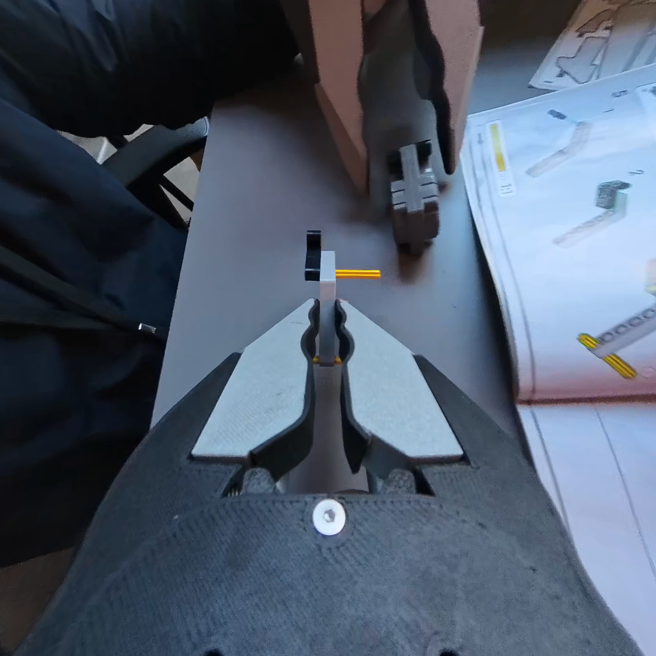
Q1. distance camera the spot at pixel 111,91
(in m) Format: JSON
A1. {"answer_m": 0.272}

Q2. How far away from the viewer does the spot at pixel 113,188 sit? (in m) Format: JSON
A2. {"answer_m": 0.269}

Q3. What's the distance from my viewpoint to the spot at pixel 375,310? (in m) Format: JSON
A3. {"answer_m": 0.169}

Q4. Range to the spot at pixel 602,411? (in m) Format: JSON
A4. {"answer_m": 0.120}

